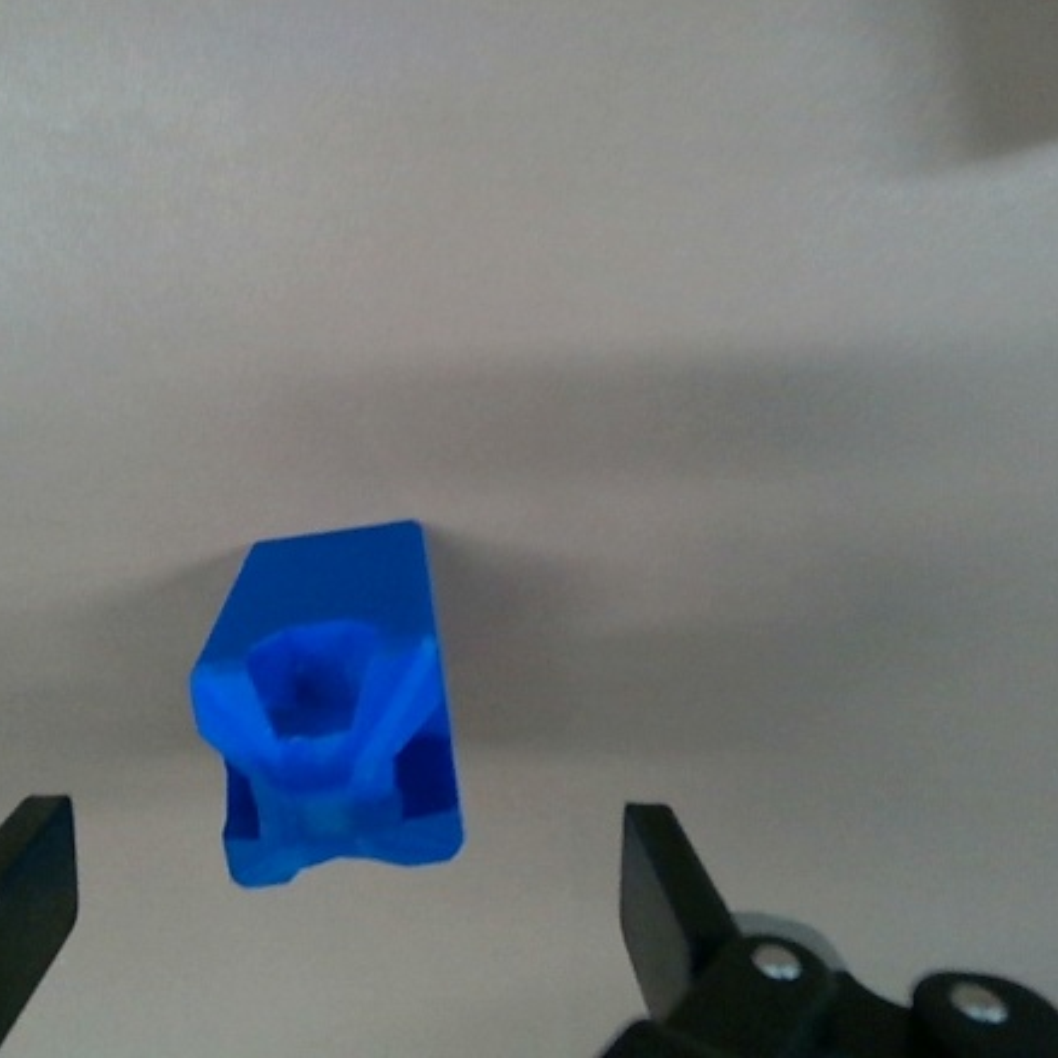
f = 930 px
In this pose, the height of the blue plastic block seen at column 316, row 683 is 87 millimetres.
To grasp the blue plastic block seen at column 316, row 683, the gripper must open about 44 millimetres.
